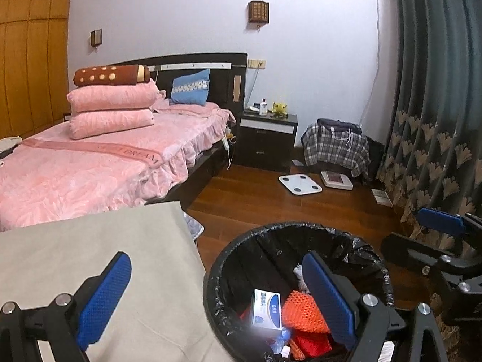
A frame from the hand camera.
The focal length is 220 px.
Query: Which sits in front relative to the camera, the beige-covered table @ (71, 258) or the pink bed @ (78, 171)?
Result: the beige-covered table
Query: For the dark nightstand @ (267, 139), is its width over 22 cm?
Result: yep
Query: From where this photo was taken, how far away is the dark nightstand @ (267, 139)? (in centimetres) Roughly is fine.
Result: 179 cm
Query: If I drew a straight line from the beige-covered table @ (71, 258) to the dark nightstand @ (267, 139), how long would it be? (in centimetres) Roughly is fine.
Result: 170 cm
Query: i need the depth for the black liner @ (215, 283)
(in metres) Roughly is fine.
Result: 0.33 m
